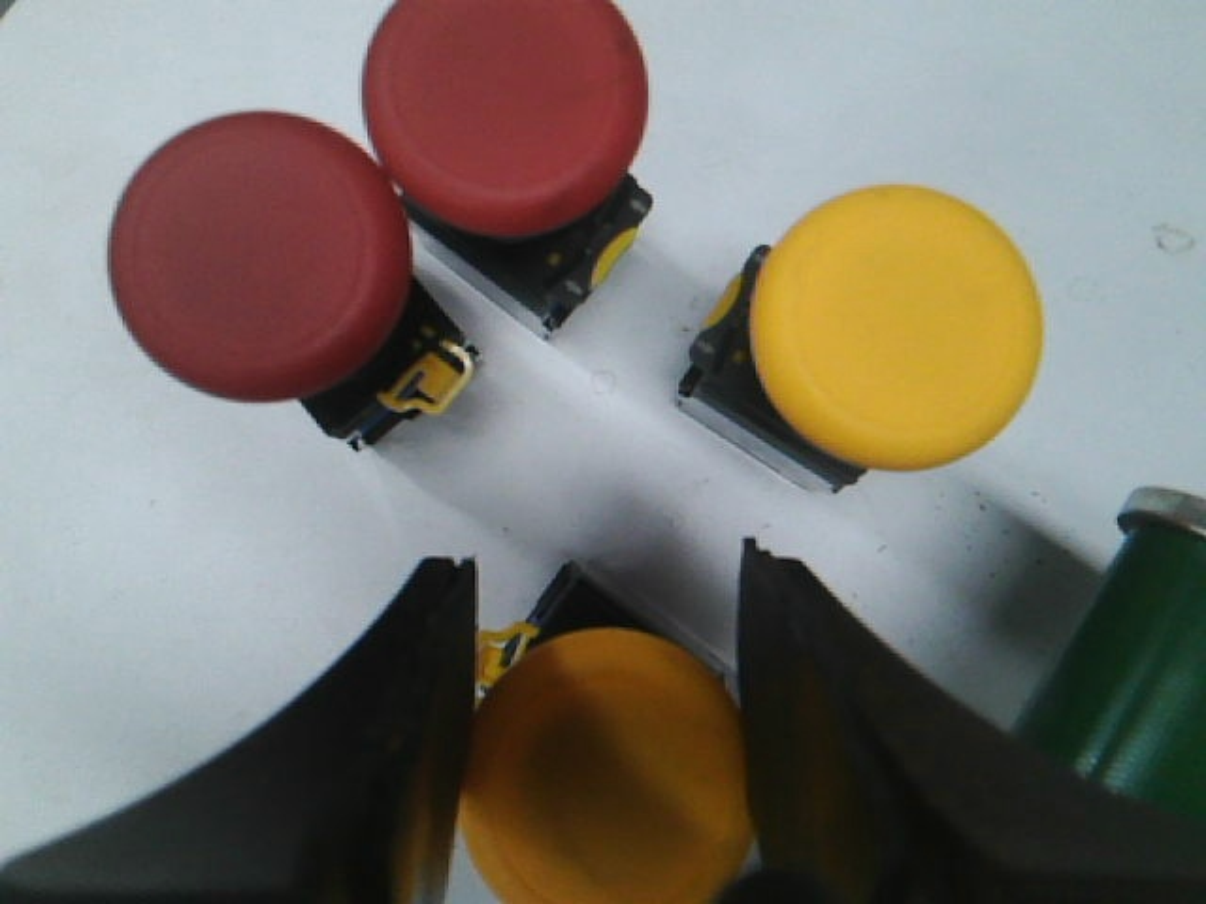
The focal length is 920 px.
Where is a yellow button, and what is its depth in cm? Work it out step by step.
Position in the image: (897, 315)
Endpoints: (750, 326), (1041, 326)
Apparent size = 1041 - 750 = 291 px
Real size ≈ 3.8 cm
Distance = focal length · real size / apparent size = 920 · 3.8 / 291 = 12.0 cm
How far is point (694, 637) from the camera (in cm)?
19.0
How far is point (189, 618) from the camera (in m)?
0.186
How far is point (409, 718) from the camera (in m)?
0.083
